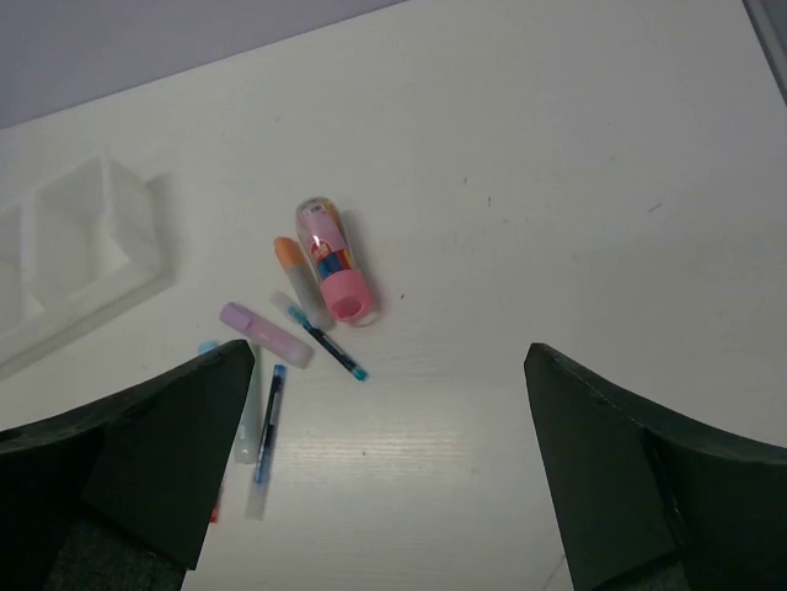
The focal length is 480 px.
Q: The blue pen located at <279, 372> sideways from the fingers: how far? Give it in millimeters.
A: Maybe 117 millimeters left.
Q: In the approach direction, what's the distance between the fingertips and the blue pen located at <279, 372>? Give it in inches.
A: 6.4 inches.
